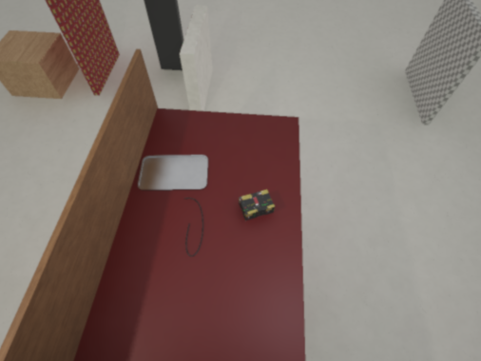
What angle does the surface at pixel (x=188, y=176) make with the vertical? 90 deg
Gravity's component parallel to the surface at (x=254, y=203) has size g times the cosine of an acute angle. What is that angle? 90 deg
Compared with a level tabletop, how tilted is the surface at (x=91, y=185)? 90 deg
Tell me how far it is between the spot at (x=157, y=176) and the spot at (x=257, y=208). 0.470 m
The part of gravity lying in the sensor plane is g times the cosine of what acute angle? 54 deg
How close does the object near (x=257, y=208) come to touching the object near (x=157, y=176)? 0.162 m
